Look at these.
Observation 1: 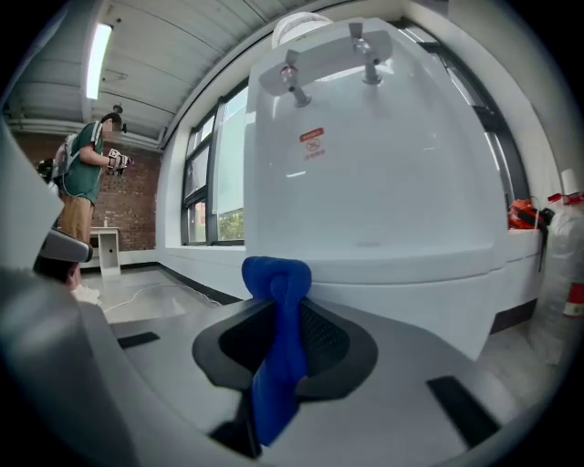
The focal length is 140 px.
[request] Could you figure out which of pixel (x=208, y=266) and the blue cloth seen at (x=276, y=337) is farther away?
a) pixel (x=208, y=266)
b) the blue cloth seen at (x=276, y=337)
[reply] a
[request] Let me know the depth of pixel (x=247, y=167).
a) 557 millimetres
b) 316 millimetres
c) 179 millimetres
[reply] c
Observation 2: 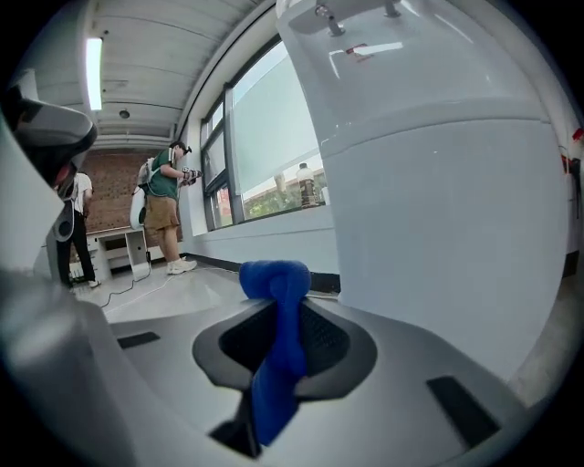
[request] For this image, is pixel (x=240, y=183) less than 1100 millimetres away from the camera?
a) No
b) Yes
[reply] a
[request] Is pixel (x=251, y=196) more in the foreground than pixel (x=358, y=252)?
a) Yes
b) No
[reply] b
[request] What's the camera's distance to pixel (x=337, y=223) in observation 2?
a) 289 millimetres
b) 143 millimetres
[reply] b
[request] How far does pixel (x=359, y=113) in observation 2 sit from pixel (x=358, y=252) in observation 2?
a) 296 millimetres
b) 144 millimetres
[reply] b
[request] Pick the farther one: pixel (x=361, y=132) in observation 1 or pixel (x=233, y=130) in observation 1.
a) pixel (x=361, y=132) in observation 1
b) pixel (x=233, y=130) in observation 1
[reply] b
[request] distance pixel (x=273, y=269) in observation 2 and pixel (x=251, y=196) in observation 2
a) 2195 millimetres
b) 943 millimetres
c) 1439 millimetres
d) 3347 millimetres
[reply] c
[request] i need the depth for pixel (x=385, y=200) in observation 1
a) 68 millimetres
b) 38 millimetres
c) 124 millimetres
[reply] c
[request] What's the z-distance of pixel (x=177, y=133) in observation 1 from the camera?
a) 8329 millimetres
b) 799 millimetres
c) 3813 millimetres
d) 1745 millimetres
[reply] d
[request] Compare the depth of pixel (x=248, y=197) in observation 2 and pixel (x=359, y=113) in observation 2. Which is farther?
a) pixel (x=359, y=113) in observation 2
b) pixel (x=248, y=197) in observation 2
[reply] b
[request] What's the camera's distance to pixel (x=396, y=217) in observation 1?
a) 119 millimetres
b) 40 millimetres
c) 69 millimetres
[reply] a
